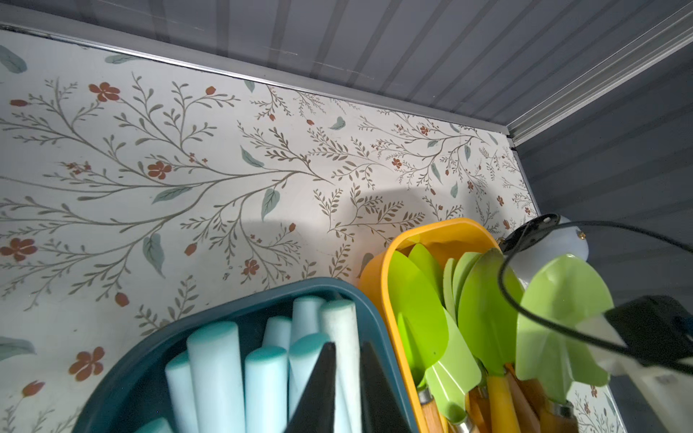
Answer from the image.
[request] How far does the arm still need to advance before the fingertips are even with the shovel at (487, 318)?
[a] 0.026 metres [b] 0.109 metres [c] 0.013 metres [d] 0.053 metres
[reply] [b]
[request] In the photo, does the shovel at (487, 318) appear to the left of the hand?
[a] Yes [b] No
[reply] [b]
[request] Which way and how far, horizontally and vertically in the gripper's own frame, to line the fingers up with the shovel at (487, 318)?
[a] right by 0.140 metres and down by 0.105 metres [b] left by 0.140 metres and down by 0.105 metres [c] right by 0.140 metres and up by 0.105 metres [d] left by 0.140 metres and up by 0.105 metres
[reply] [a]
